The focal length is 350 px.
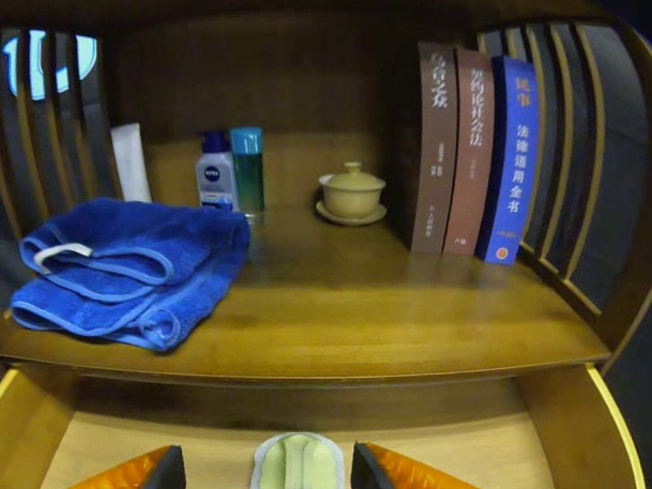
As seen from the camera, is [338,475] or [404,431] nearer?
[338,475]

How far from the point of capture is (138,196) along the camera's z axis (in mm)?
412

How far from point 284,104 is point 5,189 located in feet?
1.178

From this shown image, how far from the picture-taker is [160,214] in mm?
306

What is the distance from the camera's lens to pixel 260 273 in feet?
1.050

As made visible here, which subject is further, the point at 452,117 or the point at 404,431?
the point at 452,117

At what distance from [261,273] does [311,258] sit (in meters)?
0.056

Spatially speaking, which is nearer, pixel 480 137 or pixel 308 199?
pixel 480 137

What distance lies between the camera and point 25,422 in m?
0.174

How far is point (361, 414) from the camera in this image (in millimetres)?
288

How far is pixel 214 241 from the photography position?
0.938ft

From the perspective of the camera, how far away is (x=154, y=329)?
199mm

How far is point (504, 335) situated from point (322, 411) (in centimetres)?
18.2

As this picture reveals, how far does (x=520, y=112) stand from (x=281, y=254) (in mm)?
310

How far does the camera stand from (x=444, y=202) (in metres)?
0.352

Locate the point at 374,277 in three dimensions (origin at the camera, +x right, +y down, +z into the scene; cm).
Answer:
(4.4, 3.4, 31.9)

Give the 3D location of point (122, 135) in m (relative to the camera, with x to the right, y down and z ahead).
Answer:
(-0.247, -0.176, 0.377)
